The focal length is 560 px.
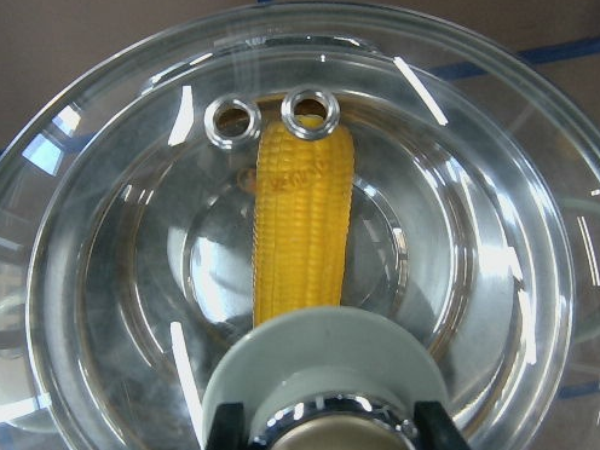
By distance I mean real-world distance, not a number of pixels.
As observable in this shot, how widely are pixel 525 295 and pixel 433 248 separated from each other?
60 millimetres

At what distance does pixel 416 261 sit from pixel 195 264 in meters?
0.122

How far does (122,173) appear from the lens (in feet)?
0.763

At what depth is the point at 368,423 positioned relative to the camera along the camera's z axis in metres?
0.139

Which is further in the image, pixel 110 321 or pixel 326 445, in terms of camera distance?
pixel 110 321

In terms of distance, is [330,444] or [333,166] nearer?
[330,444]

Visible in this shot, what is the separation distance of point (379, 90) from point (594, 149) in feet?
0.270

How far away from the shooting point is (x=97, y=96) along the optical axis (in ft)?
0.645

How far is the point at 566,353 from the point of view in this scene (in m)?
0.236

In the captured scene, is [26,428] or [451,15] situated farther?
[451,15]

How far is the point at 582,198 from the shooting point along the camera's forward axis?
207 millimetres

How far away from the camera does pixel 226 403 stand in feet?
0.499

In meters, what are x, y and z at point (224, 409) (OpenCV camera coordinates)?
(-0.020, 0.049, 0.148)

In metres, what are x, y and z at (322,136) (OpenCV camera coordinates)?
(0.010, -0.039, 0.243)

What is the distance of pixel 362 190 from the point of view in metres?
0.310

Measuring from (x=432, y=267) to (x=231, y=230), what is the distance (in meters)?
0.111

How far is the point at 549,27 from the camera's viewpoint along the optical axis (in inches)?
13.75
